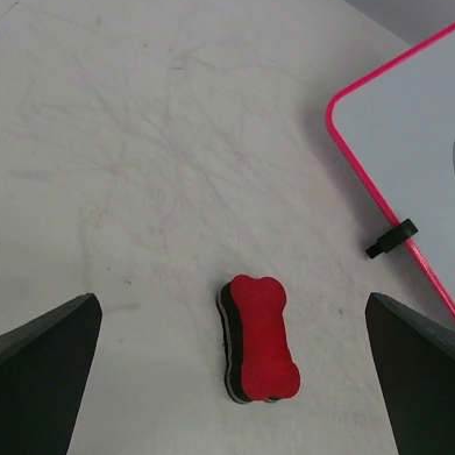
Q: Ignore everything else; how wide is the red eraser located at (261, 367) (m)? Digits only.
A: 0.035
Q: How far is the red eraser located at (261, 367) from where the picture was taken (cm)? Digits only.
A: 24.9
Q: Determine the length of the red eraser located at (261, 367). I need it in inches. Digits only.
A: 2.7
